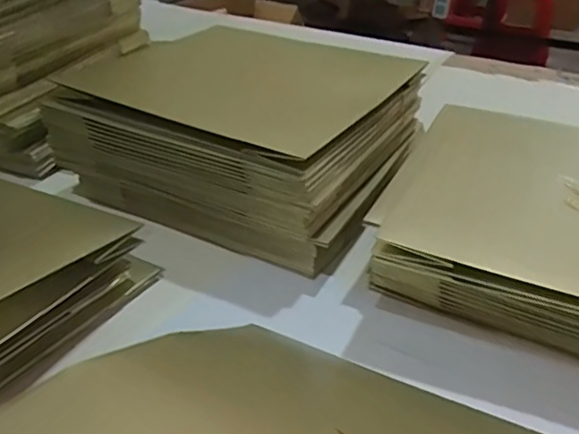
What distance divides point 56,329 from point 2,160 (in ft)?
1.027

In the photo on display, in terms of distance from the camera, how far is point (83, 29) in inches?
30.66

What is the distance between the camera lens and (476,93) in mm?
1040

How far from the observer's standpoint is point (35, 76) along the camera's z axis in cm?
72.7

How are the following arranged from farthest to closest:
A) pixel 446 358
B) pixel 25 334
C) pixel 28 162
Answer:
pixel 28 162
pixel 446 358
pixel 25 334

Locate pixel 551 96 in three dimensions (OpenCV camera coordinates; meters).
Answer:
(0.466, -0.215, 1.030)

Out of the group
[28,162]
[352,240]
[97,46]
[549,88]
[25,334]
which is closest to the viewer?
[25,334]

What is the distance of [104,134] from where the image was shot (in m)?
0.585

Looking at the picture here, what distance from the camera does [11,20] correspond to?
683mm

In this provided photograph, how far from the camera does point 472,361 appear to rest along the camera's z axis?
1.493 feet

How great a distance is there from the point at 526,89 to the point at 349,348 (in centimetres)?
76.8

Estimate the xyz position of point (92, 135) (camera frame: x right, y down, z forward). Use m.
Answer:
(-0.200, -0.083, 0.592)

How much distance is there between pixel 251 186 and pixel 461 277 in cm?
18.9

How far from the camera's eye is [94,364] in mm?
292

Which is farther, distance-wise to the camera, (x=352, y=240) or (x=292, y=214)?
(x=352, y=240)

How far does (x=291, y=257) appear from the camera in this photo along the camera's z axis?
1.738 feet

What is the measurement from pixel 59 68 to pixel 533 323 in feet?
2.104

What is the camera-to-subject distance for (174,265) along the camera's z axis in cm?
54.7

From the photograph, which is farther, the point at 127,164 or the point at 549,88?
the point at 549,88

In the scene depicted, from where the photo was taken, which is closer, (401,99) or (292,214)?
(292,214)

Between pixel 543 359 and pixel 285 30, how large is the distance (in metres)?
1.233

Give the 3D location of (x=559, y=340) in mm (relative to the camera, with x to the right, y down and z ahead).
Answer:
(210, 96, 449)

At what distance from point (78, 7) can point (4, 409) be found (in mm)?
636
